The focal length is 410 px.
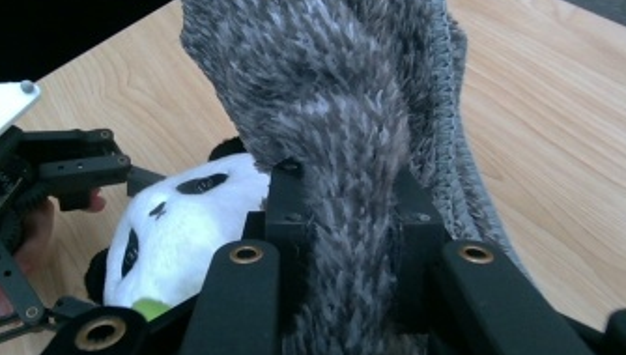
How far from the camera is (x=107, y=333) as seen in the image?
56 millimetres

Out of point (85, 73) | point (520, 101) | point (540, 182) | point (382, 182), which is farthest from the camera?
point (85, 73)

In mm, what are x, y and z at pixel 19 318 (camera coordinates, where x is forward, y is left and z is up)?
(186, 136, -66)

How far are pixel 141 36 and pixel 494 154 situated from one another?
0.382 metres

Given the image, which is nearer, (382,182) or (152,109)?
(382,182)

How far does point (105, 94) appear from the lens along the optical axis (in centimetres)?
40.2

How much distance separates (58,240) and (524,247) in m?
0.343

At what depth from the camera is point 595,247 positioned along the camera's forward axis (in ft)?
0.831

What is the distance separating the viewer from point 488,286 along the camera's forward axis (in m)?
0.063

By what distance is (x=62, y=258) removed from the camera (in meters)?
0.311

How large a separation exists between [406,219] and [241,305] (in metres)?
0.033

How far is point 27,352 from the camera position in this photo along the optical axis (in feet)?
0.908

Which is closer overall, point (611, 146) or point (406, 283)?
point (406, 283)

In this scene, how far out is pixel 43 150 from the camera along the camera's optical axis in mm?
227

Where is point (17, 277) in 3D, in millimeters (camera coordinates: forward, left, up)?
(192, 142, -48)

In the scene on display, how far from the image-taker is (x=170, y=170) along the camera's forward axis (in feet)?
1.108

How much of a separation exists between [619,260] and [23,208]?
344 millimetres

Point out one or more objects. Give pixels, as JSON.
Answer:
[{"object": "cloth", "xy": [329, 118]}]
